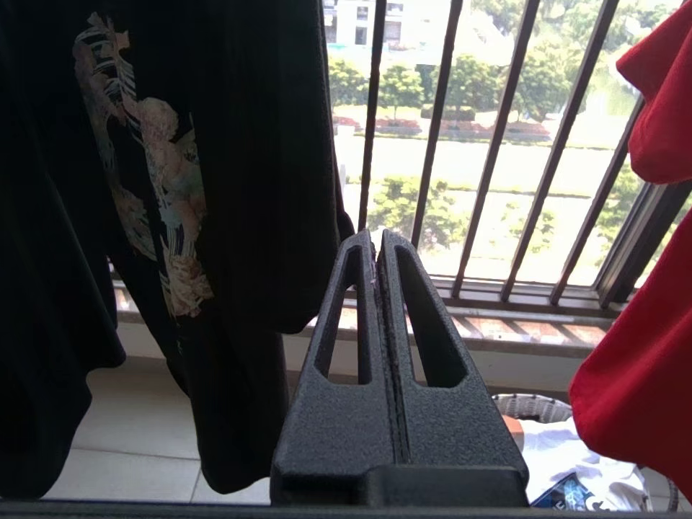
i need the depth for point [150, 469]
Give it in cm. Approximately 117.4 centimetres
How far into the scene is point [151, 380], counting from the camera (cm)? Approximately 133.2 centimetres
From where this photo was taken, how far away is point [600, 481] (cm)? Approximately 81.5 centimetres
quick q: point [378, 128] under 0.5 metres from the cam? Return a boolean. False
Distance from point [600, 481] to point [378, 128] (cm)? Approximately 81.0 centimetres
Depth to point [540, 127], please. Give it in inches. Approximately 40.8 inches
